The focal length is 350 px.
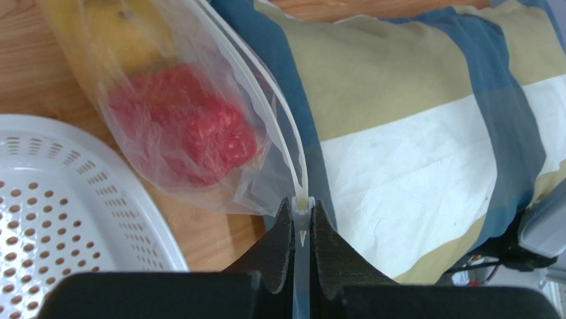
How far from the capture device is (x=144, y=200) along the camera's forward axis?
25.5cm

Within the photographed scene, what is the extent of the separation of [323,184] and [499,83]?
277 millimetres

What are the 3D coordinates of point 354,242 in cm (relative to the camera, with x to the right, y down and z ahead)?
(6.3, 7.3, 30.4)

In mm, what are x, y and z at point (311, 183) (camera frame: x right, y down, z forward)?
(25, 21, 309)

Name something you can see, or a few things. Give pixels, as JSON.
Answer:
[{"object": "zip-top bag", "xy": [222, 69]}]

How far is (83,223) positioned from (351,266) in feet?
0.971

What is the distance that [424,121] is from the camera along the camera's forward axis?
1.036ft

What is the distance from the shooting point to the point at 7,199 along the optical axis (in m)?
0.284

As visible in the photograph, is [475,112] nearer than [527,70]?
Yes

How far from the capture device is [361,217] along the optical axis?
11.92 inches

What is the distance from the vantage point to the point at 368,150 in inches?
11.66

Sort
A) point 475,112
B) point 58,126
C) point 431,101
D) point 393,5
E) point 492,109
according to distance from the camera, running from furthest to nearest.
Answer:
point 393,5
point 492,109
point 475,112
point 431,101
point 58,126

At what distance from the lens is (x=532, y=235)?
18.25 inches

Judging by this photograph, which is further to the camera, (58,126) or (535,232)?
(535,232)

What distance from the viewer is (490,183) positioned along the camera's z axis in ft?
1.177

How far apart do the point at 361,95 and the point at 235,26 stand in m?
0.121

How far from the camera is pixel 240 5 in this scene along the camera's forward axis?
0.304 meters
